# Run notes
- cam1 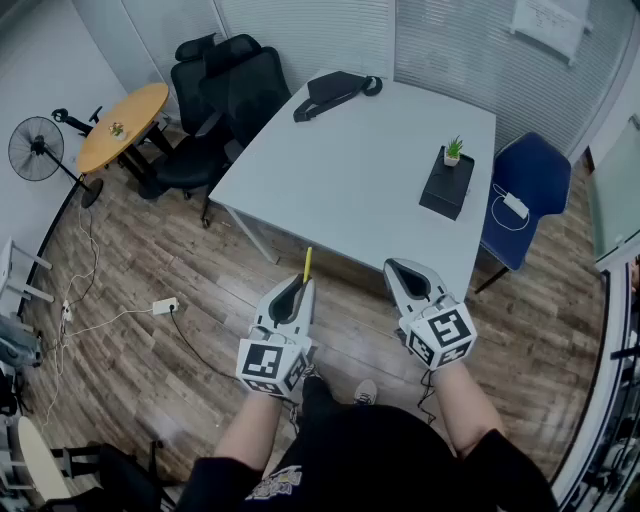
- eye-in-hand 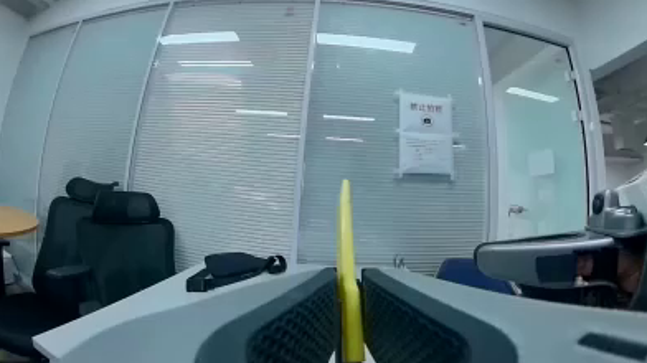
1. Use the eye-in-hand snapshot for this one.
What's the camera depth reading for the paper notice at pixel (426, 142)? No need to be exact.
1.3 m
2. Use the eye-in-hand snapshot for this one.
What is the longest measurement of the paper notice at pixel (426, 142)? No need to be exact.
0.5 m
